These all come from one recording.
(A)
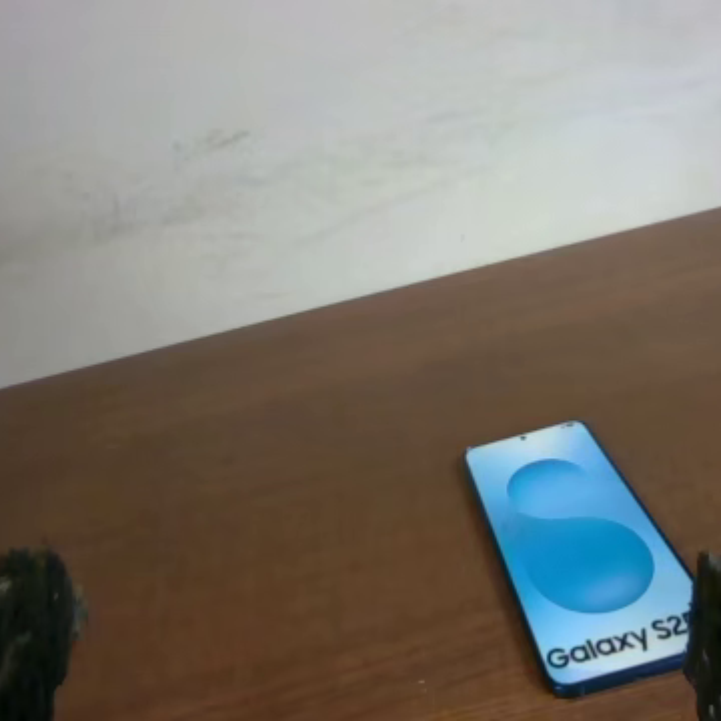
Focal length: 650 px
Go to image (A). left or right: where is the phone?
right
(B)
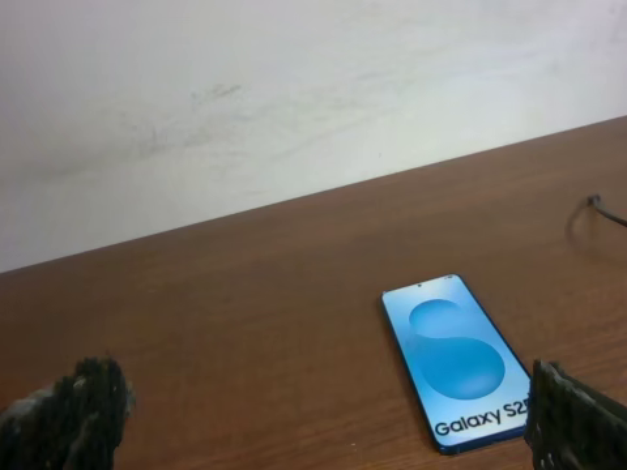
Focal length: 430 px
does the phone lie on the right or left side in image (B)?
right
